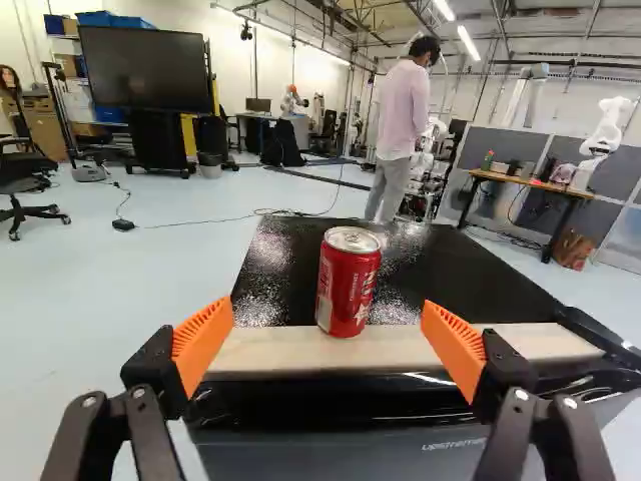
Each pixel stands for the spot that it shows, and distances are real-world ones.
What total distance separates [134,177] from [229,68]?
3.980 metres

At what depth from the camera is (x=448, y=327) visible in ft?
0.479

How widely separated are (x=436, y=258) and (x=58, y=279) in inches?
83.06

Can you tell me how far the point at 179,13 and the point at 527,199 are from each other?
7.012m

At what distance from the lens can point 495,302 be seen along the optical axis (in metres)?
0.337

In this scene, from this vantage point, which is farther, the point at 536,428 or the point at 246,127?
the point at 246,127

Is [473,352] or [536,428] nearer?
[536,428]

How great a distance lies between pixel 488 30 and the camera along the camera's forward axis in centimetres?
592.7

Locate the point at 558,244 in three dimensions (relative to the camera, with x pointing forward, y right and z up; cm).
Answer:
(250.6, 239.0, 8.8)

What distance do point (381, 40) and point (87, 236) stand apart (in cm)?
811.8

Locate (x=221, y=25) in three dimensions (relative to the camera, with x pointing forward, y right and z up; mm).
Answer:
(5182, -2427, 5020)

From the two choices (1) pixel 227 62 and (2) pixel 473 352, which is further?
(1) pixel 227 62

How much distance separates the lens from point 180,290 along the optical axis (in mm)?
1463

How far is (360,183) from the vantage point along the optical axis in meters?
4.822

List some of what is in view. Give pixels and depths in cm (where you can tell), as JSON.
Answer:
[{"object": "red drink can", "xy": [347, 285], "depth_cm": 23.0}, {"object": "pale strip", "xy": [431, 351]}]

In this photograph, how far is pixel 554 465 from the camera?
0.297ft

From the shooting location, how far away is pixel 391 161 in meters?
2.099

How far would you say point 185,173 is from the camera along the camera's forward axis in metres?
3.770
